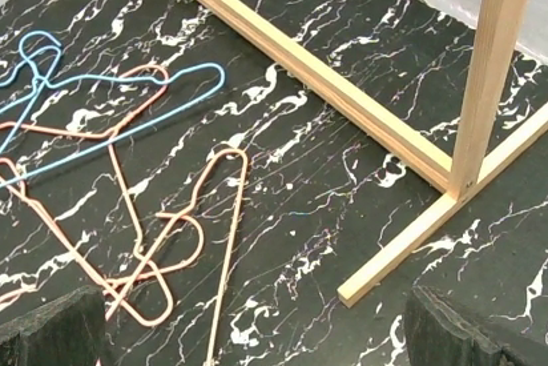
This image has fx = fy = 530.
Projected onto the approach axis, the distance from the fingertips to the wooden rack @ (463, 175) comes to 20.9 centimeters.
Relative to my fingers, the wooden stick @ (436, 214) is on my right.
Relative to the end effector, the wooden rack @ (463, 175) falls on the right.
